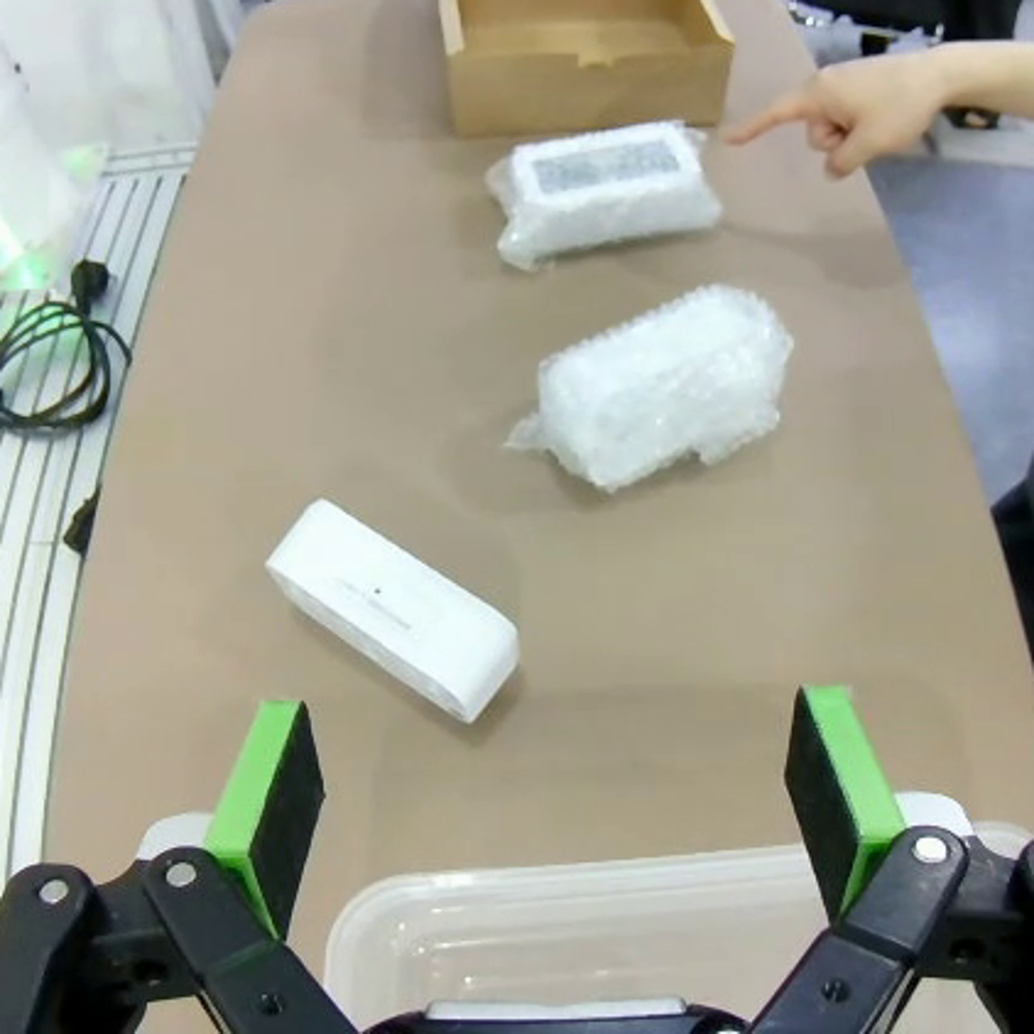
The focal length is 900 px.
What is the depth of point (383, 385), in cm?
60.1
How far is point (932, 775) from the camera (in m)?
0.462
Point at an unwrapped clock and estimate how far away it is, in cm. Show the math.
Position in the image: (395, 611)
Edges: (286, 532), (503, 684)
Span in pixels = sqrt((503 - 286)**2 + (684 - 532)**2) = 265 px
Real span ~ 13.8 cm
Depth = focal length * real span / span in pixels = 900 * 13.8 / 265 = 46.9 cm
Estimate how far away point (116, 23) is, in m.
1.658
